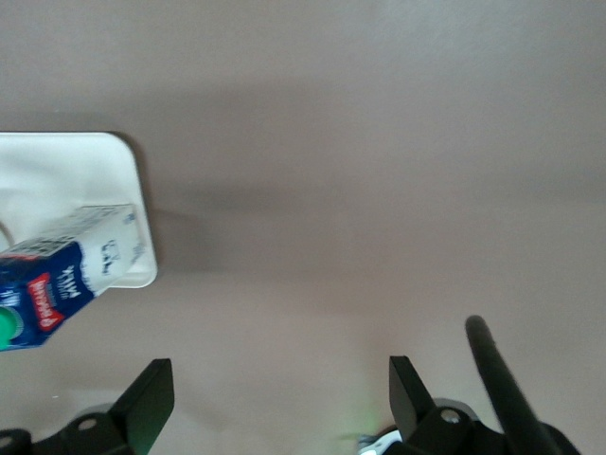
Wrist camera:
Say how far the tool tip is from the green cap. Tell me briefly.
About 27.8cm from the green cap.

